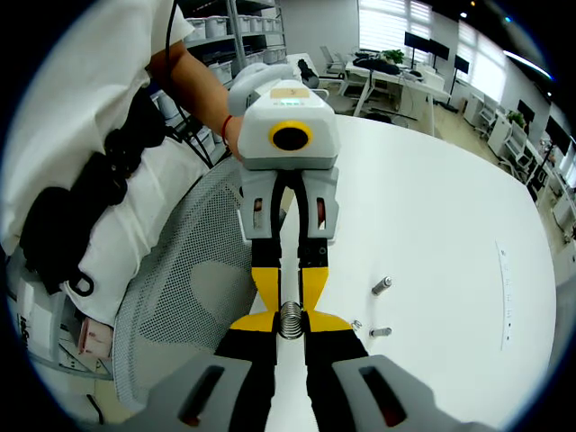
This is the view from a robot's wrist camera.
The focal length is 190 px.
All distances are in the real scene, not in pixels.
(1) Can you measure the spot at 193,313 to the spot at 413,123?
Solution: About 3.04 m
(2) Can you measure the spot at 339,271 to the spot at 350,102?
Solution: About 1.91 m
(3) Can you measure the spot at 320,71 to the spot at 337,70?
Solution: About 0.33 m
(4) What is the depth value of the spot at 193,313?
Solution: About 0.24 m
